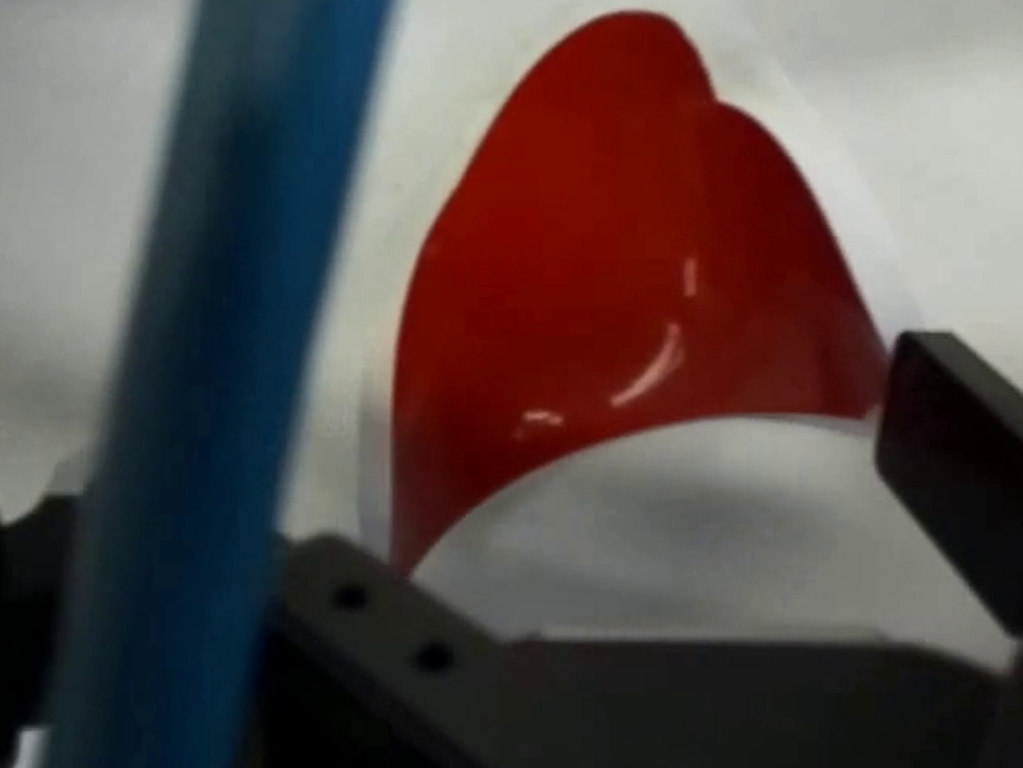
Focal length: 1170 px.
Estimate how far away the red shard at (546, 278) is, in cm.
19.2
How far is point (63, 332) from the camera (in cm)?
21.8
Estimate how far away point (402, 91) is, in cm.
19.1
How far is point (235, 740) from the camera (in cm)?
9.7
